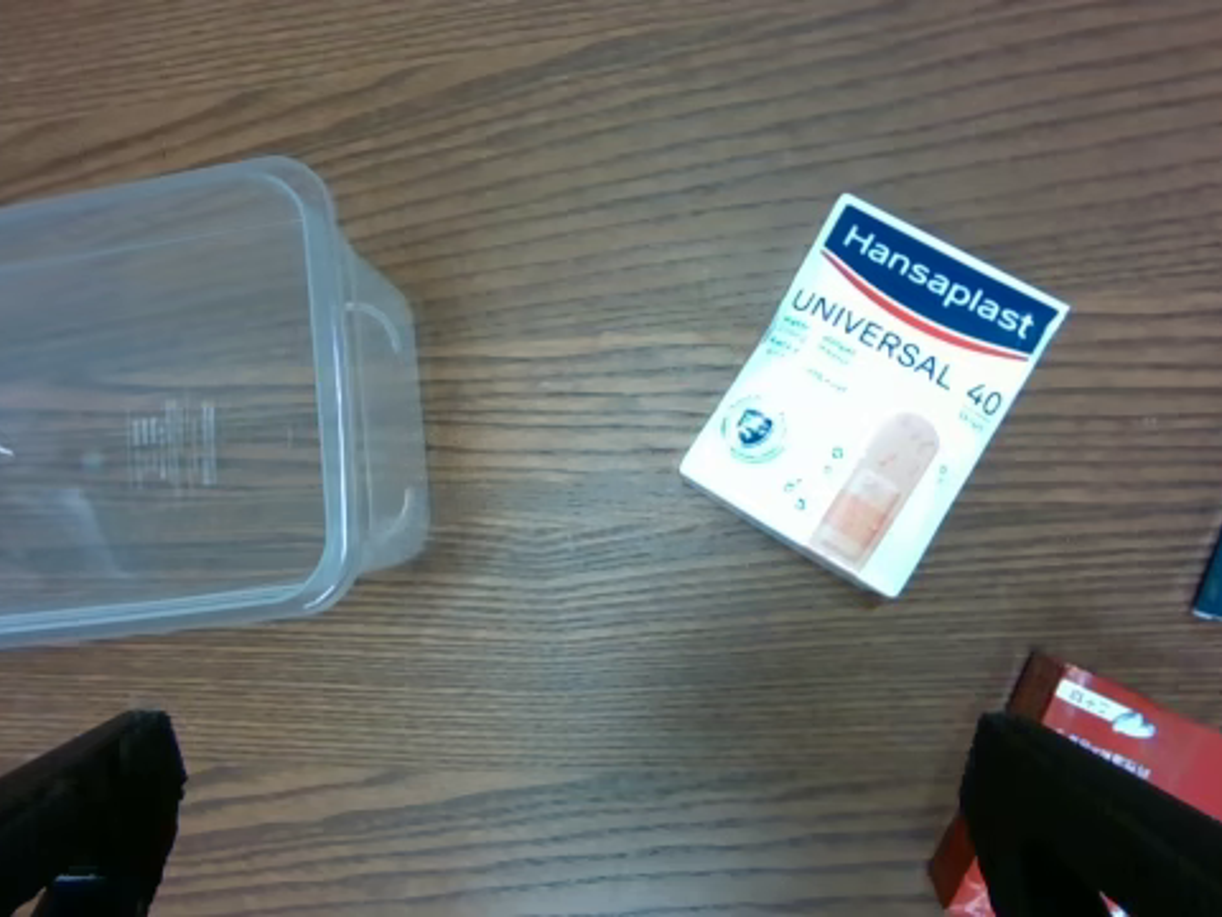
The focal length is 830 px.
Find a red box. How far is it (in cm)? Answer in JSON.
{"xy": [1210, 767], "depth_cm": 23.9}
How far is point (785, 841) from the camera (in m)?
0.290
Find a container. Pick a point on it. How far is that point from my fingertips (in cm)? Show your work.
Where the fingertips would meet: pixel (558, 759), depth ~ 9.5 cm
Container: pixel (136, 342), depth ~ 35.6 cm
Ahead = object depth - fingertip depth = 35.6 - 9.5 = 26.1 cm
Right of the fingertips ~ -18.3 cm
Down from the fingertips ~ -8.4 cm
Distance = sqrt(ahead**2 + right**2 + down**2) = sqrt(26.1**2 + (-18.3)**2 + (-8.4)**2) = 33.0 cm
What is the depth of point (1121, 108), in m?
0.288
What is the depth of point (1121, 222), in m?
0.285
